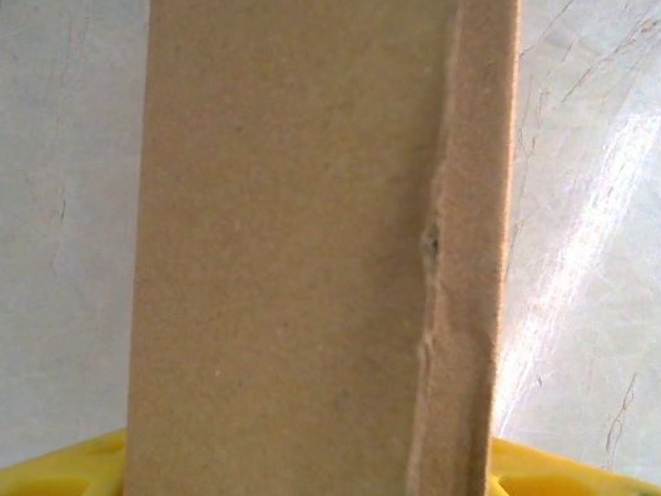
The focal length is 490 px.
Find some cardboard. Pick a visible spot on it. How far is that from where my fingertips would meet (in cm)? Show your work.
Where the fingertips would meet: pixel (292, 450), depth ≈ 9.3 cm
Cardboard: pixel (286, 412), depth ≈ 6.3 cm
Forward = object depth − fingertip depth = 6.3 − 9.3 = -3.0 cm
Right of the fingertips ≈ -0.1 cm
Down from the fingertips ≈ -1.6 cm
Straight-line distance = √(forward² + right² + down²) = √((-3.0)² + (-0.1)² + (-1.6)²) = 3.4 cm
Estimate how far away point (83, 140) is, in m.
0.197
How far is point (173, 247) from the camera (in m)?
0.065
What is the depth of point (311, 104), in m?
0.062
